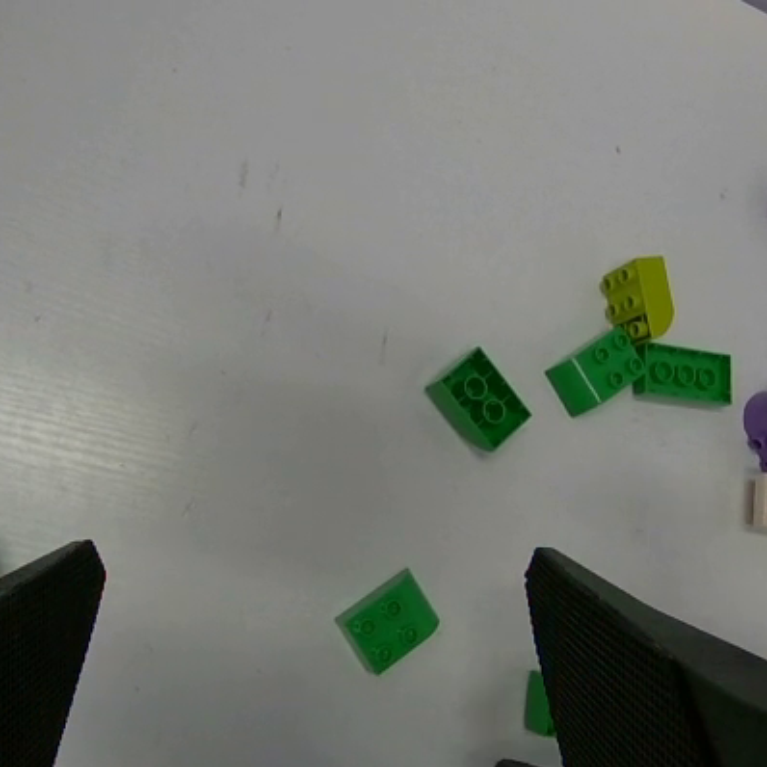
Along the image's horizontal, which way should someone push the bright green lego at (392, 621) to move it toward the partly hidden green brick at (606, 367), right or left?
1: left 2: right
2
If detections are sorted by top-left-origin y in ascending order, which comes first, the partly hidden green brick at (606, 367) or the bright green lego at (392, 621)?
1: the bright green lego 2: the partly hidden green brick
2
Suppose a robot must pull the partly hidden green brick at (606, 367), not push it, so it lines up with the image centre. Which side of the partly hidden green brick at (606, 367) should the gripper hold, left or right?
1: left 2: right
1
